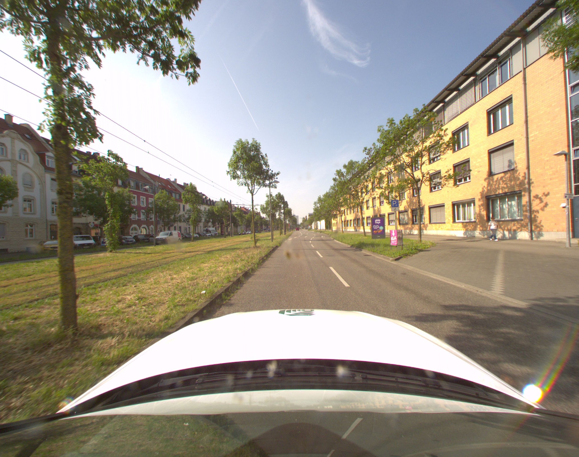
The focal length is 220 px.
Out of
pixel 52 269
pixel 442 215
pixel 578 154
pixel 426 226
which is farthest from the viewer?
pixel 426 226

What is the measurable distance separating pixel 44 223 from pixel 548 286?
47.1 meters

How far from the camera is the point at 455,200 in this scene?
2070 centimetres

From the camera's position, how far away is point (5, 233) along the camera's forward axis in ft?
85.0

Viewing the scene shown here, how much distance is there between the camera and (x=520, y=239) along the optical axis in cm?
1432

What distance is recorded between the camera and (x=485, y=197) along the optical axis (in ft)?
57.4

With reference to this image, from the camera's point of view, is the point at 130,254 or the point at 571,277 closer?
the point at 571,277

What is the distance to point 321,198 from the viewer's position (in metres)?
54.5

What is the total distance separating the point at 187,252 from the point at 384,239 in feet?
57.1

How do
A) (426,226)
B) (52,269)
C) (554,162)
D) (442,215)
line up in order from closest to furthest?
1. (52,269)
2. (554,162)
3. (442,215)
4. (426,226)

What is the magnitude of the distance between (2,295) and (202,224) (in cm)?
7799

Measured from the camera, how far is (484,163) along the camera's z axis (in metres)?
17.5

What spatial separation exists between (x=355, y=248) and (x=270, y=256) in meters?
7.17

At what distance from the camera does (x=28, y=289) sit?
21.2 ft

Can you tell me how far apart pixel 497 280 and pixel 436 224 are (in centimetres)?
2072

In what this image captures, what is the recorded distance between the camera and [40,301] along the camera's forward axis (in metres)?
5.14

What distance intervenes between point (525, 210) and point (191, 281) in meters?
20.3

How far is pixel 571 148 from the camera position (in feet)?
39.4

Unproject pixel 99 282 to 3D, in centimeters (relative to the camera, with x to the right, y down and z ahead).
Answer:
(-640, 180, 716)

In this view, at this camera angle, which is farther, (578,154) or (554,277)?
(578,154)

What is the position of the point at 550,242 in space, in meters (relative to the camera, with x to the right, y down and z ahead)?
(14.64, 0.85, 12.33)

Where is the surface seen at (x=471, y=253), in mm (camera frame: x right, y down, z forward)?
(8609, 1239, 10498)

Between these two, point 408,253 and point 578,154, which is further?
point 578,154
